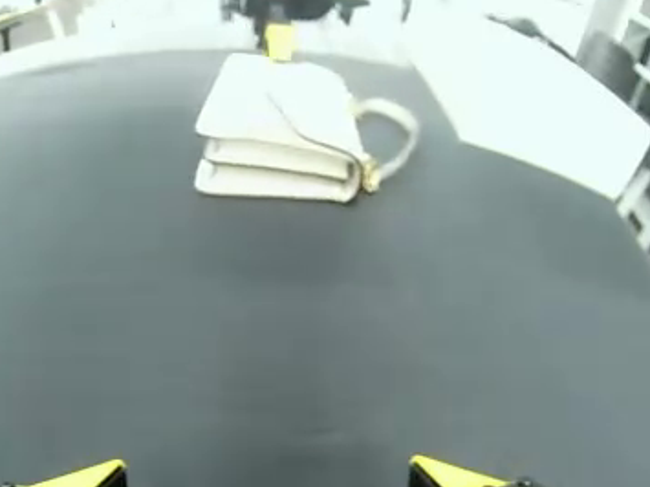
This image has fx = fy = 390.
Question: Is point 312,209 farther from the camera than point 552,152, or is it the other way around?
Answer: point 552,152

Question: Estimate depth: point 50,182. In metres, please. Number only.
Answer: 0.31

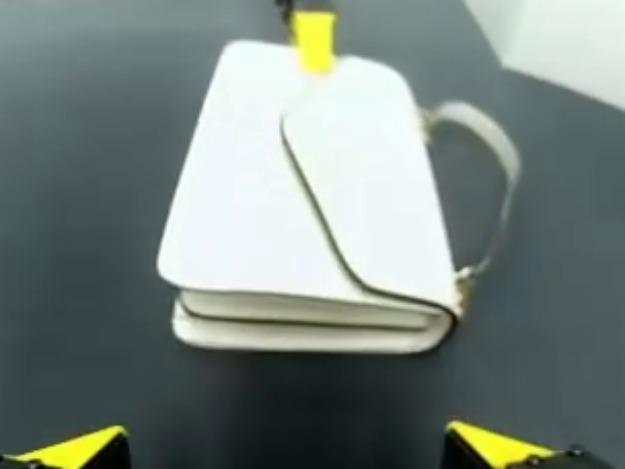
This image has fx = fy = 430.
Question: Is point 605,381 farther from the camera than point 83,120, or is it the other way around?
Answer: point 83,120

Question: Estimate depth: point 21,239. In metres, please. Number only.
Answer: 0.24

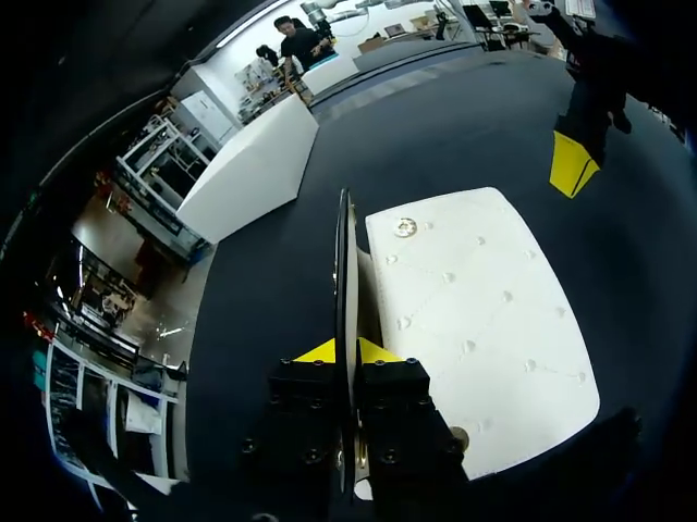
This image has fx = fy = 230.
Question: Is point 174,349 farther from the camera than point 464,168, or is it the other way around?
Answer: point 174,349

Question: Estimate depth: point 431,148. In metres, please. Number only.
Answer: 0.34

